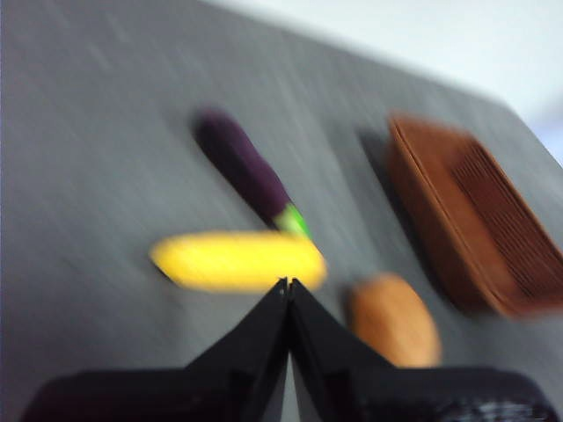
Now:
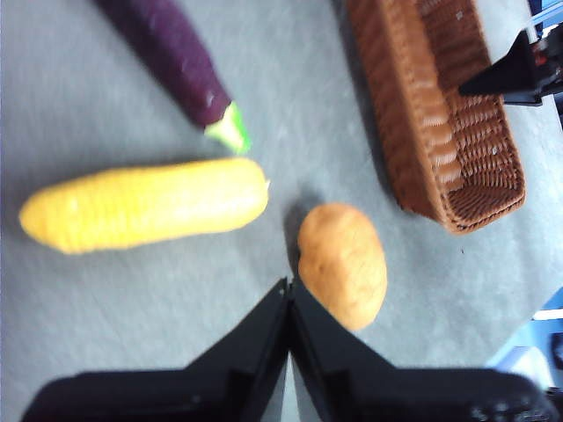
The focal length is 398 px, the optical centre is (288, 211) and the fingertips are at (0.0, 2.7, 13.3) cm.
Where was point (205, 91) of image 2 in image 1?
[271, 194]
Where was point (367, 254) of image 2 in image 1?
[413, 311]
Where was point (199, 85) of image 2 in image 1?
[267, 191]
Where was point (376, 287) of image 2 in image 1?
[427, 341]
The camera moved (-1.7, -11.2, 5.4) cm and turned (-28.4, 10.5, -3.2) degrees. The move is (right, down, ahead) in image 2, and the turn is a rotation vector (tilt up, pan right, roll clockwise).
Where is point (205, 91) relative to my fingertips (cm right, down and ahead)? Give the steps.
Same point in image 1: (271, 194)
Lens distortion: small
Without the rotation = (271, 194) rotated by (28.4, -10.5, 3.2) degrees = (193, -35)
Disparity in y = -35 - 91 = -126 px
Pixels from centre = -35 - 211 = -246 px
Depth = (focal length * move down - pixels from centre * move ahead) / disparity = (398 * (-11.2) - (-246) * 5.4) / (-126) = (-4457.6 - (-1328.4)) / (-126) = -3129.2 / (-126) = 24.8 cm
Right of the camera = (x - centre x) * depth / focal length = (205 - 288) * 24.8 / 398 = -5.2 cm
Down from the camera = (y - centre y) * depth / focal length = (91 - 211) * 24.8 / 398 = -7.5 cm
Offset = (right, down, depth) - fingertips = (-5.2, -7.5, 24.8) - (0.0, 2.7, 13.3) = (-5.2, -10.2, 11.5) cm
Between the fingers? no
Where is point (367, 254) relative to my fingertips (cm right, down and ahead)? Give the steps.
Same point in image 1: (413, 311)
Lens distortion: small
Without the rotation = (413, 311) rotated by (28.4, -10.5, 3.2) degrees = (335, 114)
Disparity in y = 114 - 254 = -140 px
Pixels from centre = 114 - 211 = -97 px
Depth = (focal length * move down - pixels from centre * move ahead) / disparity = (398 * (-11.2) - (-97) * 5.4) / (-140) = (-4457.6 - (-523.8)) / (-140) = -3933.8 / (-140) = 28.1 cm
Right of the camera = (x - centre x) * depth / focal length = (367 - 288) * 28.1 / 398 = 5.6 cm
Down from the camera = (y - centre y) * depth / focal length = (254 - 211) * 28.1 / 398 = 3.0 cm
Offset = (right, down, depth) - fingertips = (5.6, 3.0, 28.1) - (0.0, 2.7, 13.3) = (5.6, 0.3, 14.8) cm
Between the fingers? no
